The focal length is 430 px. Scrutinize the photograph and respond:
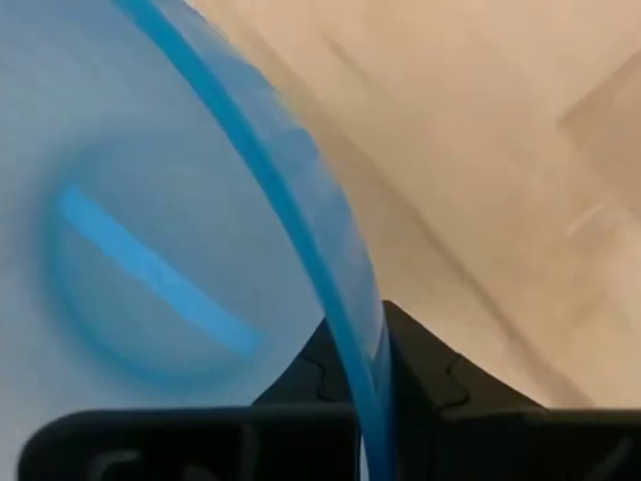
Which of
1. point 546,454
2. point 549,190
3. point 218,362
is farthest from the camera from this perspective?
point 218,362

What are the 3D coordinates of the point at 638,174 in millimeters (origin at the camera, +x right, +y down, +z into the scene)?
(88, -18, 116)

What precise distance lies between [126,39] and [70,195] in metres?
0.05

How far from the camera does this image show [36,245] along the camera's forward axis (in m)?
0.15

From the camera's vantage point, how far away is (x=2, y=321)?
153mm

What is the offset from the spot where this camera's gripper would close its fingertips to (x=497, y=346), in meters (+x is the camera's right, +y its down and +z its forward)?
(0.040, 0.013, 0.022)

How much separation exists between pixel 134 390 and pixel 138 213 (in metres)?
0.07

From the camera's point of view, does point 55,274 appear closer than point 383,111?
No

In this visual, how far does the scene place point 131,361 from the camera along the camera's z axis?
15.4 centimetres

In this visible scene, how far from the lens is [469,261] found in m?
0.13

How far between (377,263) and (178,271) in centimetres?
6.5

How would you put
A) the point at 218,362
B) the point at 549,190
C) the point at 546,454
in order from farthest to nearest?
1. the point at 218,362
2. the point at 549,190
3. the point at 546,454

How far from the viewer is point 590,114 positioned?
0.377 ft

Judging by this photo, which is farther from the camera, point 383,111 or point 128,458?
point 383,111

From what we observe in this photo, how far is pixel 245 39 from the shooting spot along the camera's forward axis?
123 millimetres

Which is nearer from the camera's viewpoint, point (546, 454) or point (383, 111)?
point (546, 454)

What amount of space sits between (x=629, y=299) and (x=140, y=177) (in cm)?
15.1

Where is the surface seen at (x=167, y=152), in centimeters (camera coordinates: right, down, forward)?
(-4.6, -2.6, 13.2)

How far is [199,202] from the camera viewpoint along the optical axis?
134 millimetres

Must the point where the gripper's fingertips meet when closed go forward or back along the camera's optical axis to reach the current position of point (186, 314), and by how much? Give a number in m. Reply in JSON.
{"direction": "forward", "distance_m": 0.037}

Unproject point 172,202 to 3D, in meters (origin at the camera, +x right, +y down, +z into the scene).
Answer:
(-0.046, -0.012, 0.136)

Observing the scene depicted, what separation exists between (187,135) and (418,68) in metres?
0.07

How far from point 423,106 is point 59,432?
11.2 centimetres

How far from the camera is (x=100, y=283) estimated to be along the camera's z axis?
5.89 inches

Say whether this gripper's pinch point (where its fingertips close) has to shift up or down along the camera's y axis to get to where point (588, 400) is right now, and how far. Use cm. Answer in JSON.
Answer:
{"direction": "down", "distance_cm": 3.0}

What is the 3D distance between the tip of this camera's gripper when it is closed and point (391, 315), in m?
0.01

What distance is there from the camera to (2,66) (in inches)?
5.17
